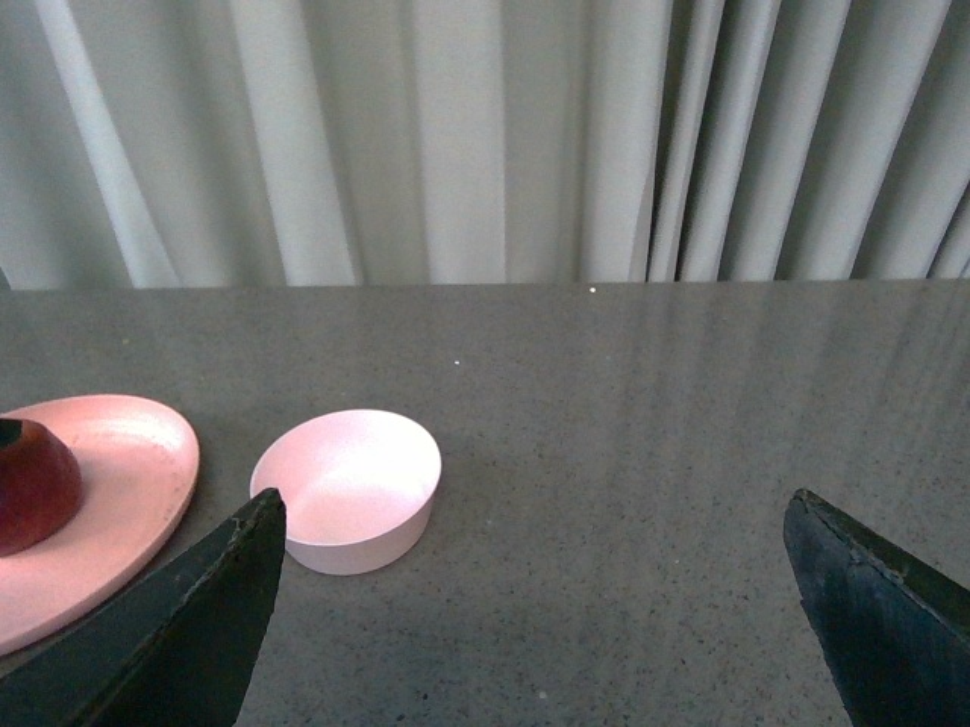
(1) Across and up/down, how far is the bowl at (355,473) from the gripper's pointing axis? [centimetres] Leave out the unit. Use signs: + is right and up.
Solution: [-11, -22]
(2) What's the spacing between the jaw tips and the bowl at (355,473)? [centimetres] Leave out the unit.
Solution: 37
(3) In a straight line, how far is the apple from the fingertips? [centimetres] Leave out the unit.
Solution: 41
